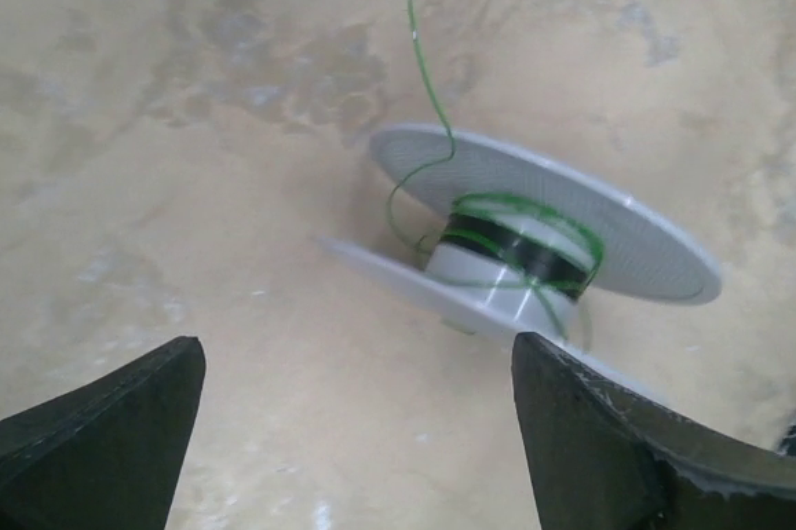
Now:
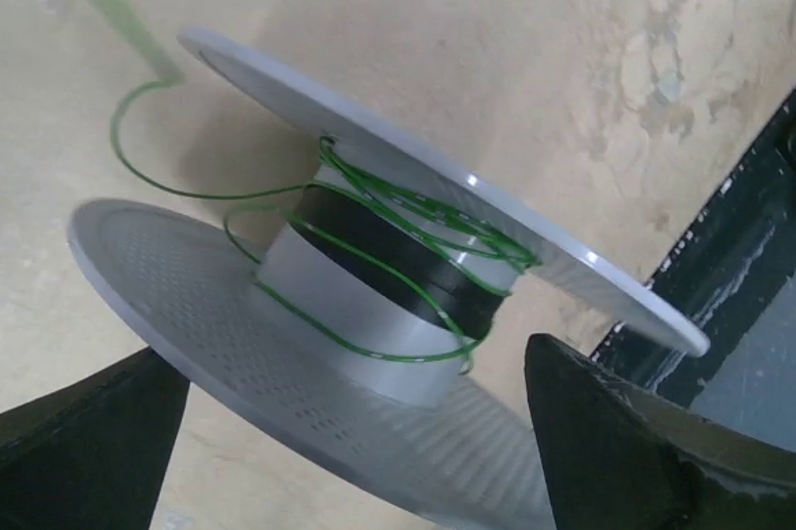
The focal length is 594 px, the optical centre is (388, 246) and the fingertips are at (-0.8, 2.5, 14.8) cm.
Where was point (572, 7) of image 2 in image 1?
[695, 157]
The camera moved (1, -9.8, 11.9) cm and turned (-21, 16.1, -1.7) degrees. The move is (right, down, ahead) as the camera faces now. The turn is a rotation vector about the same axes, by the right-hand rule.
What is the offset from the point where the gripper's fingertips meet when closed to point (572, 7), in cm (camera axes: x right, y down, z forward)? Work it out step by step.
Match in image 1: (695, 157)
Lens distortion: small
With the camera's turn undone = (695, 157) rotated by (21, -16.1, 1.7) degrees = (534, -61)
Parallax in y = -61 - 7 = -68 px
Pixels from centre = -61 - 246 = -307 px
Depth = (focal length * move down - pixels from centre * move ahead) / parallax = (594 * (-9.8) - (-307) * 11.9) / (-68) = (-5821.2 - (-3653.3)) / (-68) = -2167.9 / (-68) = 31.9 cm
Right of the camera = (x - centre x) * depth / focal length = (572 - 388) * 31.9 / 594 = 9.9 cm
Down from the camera = (y - centre y) * depth / focal length = (7 - 246) * 31.9 / 594 = -12.8 cm
From the fingertips = (right, down, depth) - fingertips = (9.9, -12.8, 31.9) - (-0.8, 2.5, 14.8) = (10.7, -15.3, 17.1) cm
Between the fingers? no
